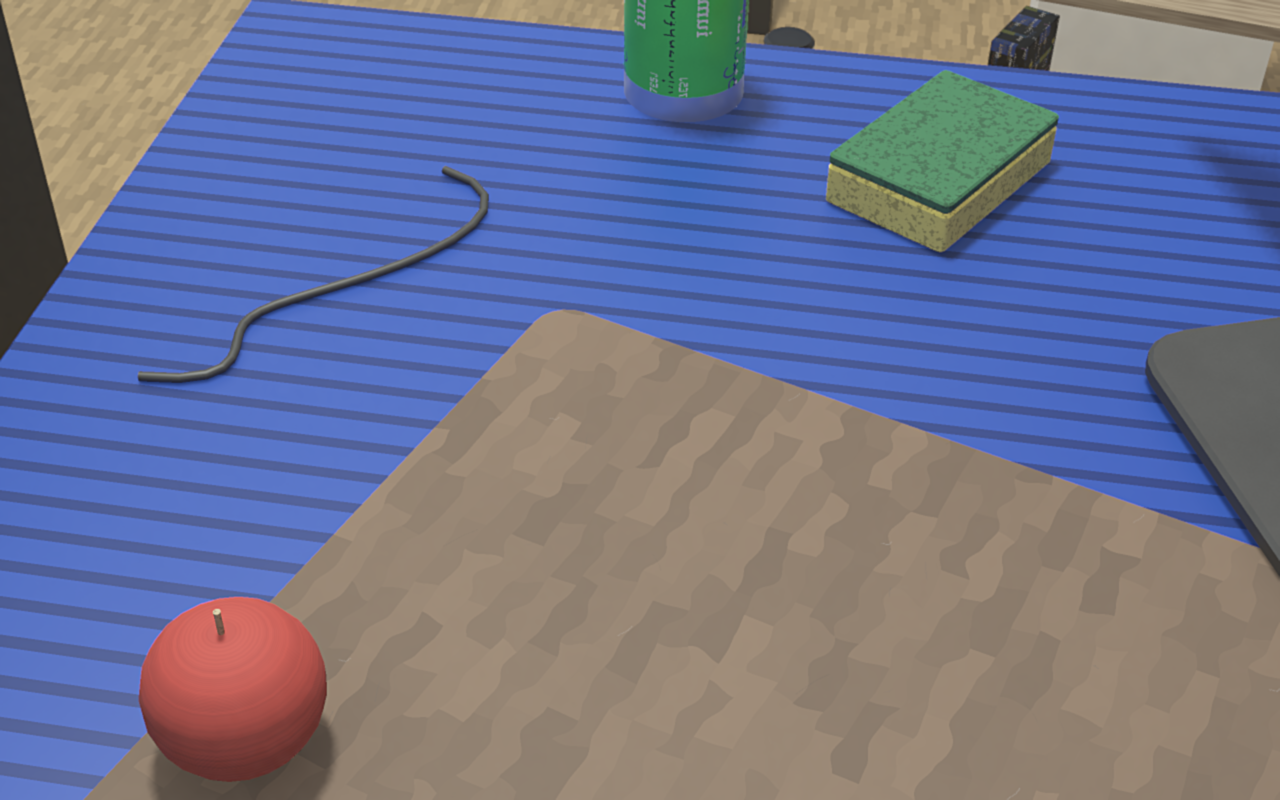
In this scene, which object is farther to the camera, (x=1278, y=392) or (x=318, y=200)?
(x=318, y=200)

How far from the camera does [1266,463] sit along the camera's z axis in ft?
2.307

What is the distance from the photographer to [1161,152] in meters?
0.900

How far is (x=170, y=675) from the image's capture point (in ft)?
1.839

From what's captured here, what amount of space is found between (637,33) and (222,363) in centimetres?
28.8

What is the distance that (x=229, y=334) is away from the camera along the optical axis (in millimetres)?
779

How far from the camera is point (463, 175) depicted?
86.9 cm

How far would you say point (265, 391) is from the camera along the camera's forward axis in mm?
750

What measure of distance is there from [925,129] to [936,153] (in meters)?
0.022

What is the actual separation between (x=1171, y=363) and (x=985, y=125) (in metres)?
0.176

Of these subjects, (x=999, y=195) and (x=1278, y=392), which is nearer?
(x=1278, y=392)

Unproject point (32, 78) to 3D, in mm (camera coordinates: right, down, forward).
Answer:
(-907, -480, 2571)

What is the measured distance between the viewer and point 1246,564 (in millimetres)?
674

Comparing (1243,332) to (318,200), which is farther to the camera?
(318,200)

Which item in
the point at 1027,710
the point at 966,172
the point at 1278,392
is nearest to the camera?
the point at 1027,710

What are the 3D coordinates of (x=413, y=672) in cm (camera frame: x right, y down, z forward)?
(-8.3, 10.0, 62.9)

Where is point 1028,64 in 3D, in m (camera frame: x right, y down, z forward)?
(0.380, -0.328, 1.685)

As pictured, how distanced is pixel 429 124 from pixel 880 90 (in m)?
0.246

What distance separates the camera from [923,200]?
81.8 centimetres

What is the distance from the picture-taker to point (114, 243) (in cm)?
83.0

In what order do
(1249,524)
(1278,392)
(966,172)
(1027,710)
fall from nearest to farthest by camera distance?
(1027,710) < (1249,524) < (1278,392) < (966,172)

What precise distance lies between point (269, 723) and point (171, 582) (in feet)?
0.409

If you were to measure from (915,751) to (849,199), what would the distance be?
330 mm
